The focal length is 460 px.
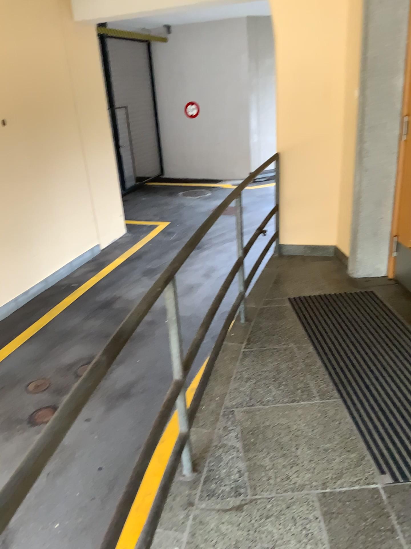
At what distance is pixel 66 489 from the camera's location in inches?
119

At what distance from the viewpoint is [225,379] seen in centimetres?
253

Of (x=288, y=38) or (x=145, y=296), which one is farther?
(x=288, y=38)

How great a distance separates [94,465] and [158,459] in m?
1.80

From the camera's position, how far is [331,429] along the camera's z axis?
2111mm

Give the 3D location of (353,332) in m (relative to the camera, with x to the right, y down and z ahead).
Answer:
(0.95, 0.41, 2.91)

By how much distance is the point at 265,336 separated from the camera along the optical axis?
2926 millimetres

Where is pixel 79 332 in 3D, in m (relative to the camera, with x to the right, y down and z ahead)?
(-1.34, 0.68, 4.89)

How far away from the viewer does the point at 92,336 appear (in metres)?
4.77

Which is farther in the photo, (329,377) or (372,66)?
(372,66)

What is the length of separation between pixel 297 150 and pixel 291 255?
0.94 metres

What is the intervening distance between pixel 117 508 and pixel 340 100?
340cm

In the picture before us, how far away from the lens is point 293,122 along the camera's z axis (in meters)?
3.88

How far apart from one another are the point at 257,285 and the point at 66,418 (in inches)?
114

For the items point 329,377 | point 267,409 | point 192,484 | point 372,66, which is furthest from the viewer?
point 372,66

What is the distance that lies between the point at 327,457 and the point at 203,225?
3.73 feet

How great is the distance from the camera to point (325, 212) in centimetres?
409

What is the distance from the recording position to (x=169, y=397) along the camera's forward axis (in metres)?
1.73

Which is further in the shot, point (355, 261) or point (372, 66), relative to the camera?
point (355, 261)

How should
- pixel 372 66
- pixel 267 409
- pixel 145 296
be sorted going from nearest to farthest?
1. pixel 145 296
2. pixel 267 409
3. pixel 372 66

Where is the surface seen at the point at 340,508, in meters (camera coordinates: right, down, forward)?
(0.51, 0.91, 1.72)

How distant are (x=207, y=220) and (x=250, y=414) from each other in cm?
97

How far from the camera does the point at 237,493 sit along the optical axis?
1817mm
